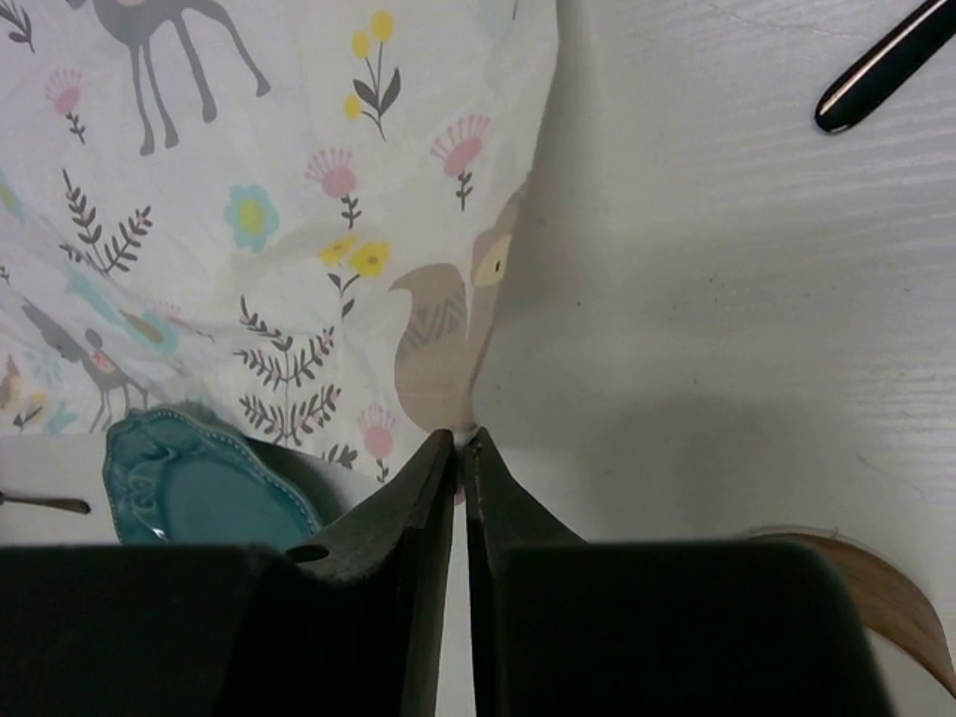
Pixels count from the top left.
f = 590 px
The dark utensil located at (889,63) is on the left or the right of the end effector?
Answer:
Should be right.
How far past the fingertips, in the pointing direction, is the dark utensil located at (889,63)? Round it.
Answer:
5 cm in the pointing direction.
